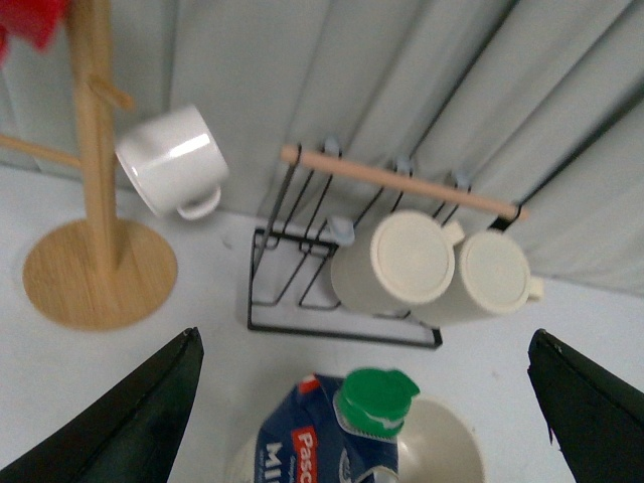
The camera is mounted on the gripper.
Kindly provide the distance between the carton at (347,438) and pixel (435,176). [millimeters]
320 mm.
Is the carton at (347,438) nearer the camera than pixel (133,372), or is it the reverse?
Pixel (133,372).
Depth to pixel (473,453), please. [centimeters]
31.0 cm.
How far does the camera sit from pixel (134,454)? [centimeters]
7.1 cm.
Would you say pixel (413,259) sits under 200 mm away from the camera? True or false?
False.
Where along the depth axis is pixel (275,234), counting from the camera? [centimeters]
46.8 cm.
